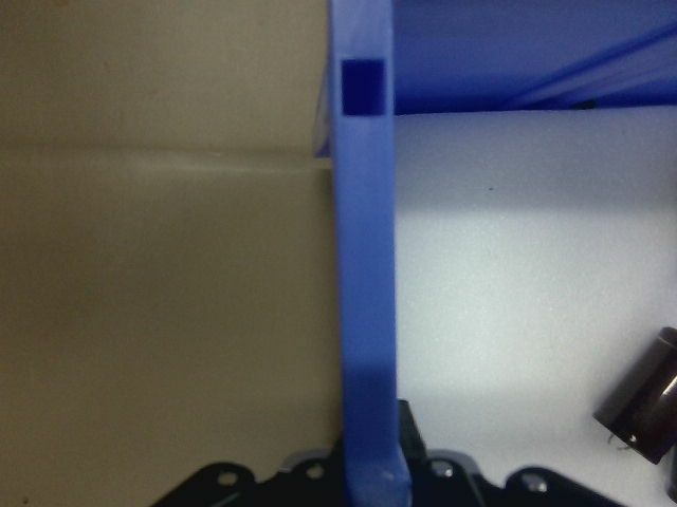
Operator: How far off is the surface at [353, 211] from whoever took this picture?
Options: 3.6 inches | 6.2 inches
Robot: 3.6 inches
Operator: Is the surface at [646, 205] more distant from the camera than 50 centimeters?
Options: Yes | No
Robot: No
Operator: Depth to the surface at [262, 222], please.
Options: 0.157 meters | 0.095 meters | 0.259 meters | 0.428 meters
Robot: 0.259 meters
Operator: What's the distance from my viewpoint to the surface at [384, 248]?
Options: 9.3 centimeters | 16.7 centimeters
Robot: 9.3 centimeters
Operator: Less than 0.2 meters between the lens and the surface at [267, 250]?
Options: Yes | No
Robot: No
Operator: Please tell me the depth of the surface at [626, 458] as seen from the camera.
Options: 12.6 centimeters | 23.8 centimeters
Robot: 23.8 centimeters
